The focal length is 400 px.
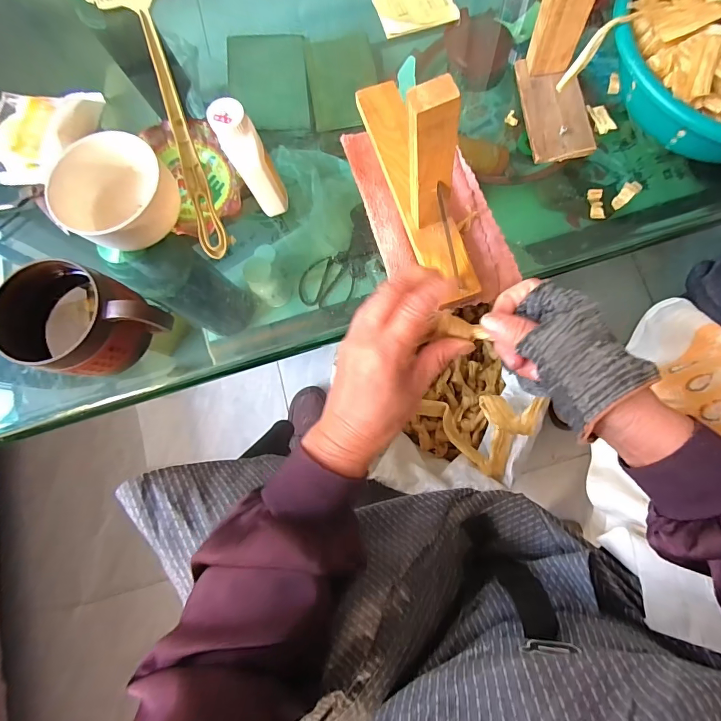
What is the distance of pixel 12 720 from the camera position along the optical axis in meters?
0.784

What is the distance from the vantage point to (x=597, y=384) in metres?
0.235

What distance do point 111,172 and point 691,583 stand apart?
2.244 feet

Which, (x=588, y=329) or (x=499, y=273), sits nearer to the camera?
(x=588, y=329)

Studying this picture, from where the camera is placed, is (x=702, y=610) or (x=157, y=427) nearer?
(x=702, y=610)

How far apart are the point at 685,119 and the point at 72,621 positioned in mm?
1201

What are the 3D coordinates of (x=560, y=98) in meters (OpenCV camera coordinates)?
(0.224, -0.293, 0.404)

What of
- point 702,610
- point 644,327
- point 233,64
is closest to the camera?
point 702,610

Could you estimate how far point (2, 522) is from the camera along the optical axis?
2.713 ft

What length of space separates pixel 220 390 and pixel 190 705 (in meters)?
0.680

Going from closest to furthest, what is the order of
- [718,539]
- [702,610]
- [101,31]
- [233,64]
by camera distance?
1. [718,539]
2. [702,610]
3. [101,31]
4. [233,64]

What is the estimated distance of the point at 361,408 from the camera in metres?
0.274

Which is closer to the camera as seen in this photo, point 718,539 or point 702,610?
point 718,539

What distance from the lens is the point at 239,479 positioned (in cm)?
40.2

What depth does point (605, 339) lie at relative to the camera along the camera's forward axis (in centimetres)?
24.5

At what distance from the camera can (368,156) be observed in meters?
0.429

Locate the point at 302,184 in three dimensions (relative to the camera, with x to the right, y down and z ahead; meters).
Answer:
(-0.098, -0.317, 0.702)

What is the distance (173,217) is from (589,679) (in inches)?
20.04

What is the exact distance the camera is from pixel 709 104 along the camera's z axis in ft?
1.033

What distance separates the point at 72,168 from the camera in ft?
1.369

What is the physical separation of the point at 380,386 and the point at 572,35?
1.382 feet

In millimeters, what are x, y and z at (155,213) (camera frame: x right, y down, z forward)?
(-205, -151, 415)

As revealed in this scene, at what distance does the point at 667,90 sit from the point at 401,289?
31.8 cm
